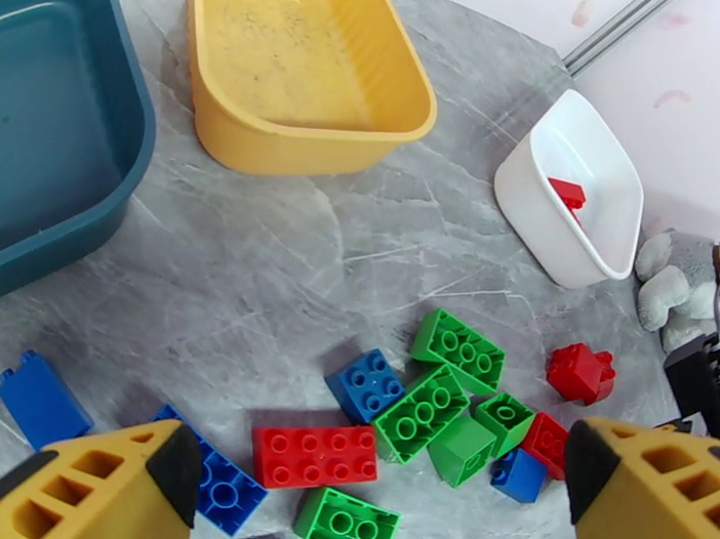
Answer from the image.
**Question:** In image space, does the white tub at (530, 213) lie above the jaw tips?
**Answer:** Yes.

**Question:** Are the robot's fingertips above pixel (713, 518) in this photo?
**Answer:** Yes.

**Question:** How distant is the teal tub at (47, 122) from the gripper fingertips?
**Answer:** 0.26 meters.

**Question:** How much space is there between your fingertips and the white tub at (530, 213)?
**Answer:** 0.30 meters.

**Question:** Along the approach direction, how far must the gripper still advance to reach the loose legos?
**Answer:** 0.11 meters.

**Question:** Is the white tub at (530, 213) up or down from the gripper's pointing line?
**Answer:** Down.

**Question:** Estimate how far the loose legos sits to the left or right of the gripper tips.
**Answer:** Right 0.03 meters.

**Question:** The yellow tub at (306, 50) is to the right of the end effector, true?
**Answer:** No.

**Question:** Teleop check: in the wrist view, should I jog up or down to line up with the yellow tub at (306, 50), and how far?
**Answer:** Up 0.07 meters.

